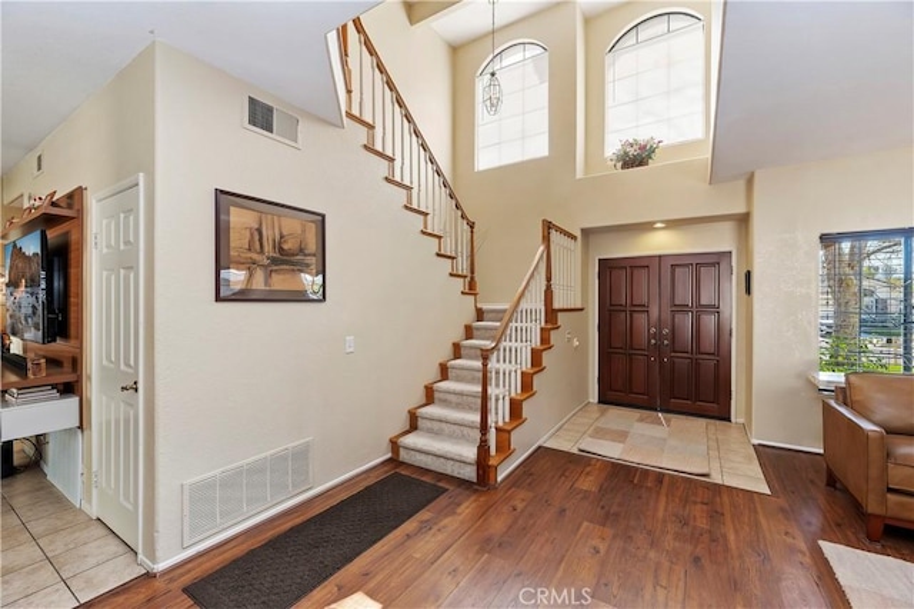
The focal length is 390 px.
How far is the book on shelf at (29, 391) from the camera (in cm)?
261.3
